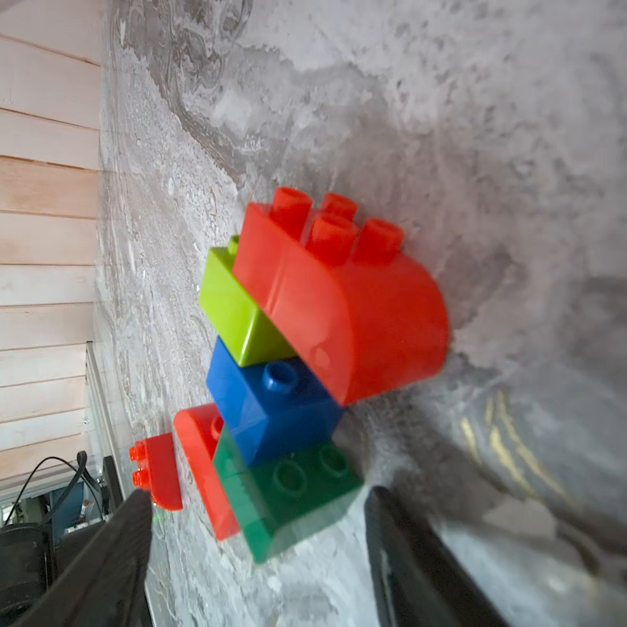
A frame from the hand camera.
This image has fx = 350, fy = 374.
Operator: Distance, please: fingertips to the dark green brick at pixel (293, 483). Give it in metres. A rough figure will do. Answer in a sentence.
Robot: The distance from the fingertips to the dark green brick at pixel (293, 483) is 0.01 m.
